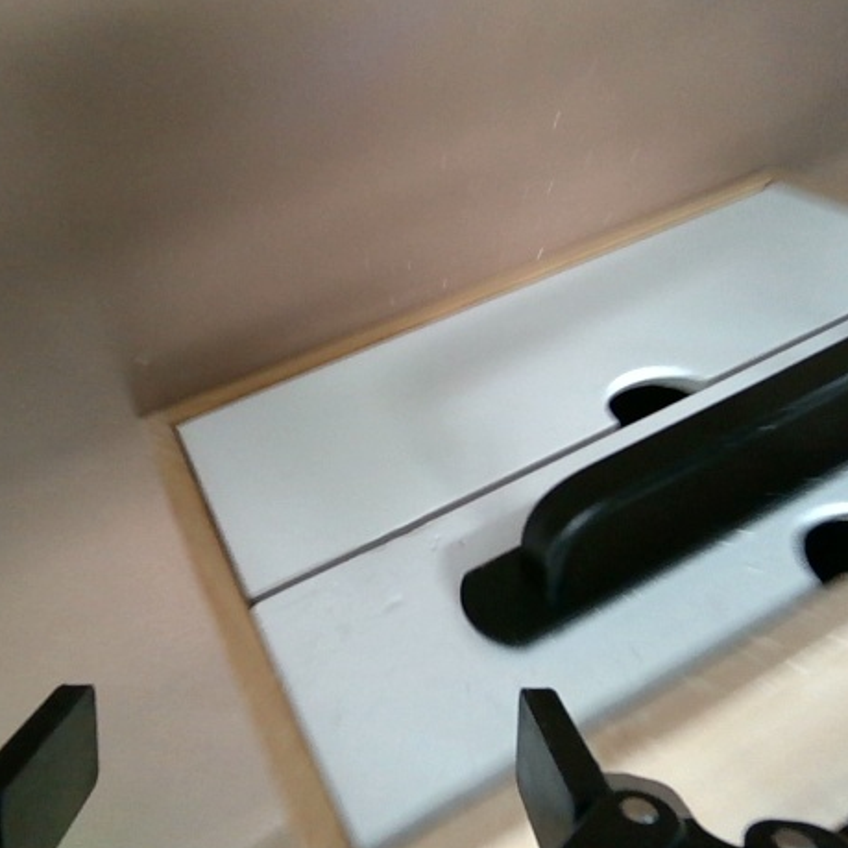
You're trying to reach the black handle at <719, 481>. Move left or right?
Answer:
right
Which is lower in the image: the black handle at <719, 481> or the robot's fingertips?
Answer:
the robot's fingertips
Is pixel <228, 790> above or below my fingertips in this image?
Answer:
below
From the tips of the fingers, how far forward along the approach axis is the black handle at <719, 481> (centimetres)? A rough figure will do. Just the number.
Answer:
6
